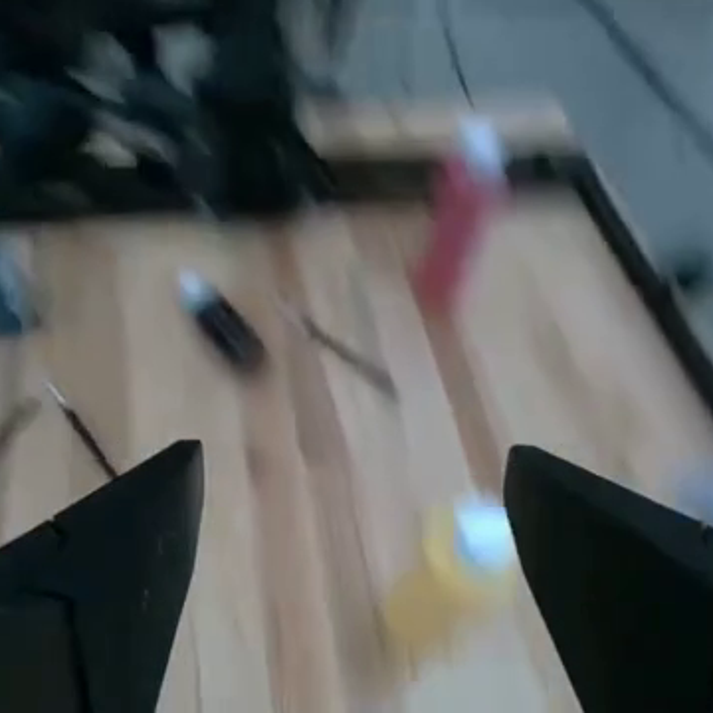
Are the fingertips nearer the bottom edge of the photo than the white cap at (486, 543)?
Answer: No.
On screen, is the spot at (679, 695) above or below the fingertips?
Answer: The spot at (679, 695) appears below the fingertips in the picture.
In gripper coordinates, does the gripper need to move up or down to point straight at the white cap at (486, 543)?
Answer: Go down.
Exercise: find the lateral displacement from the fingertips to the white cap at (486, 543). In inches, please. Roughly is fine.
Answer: 3 in to the right or so.
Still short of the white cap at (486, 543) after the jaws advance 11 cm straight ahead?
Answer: yes
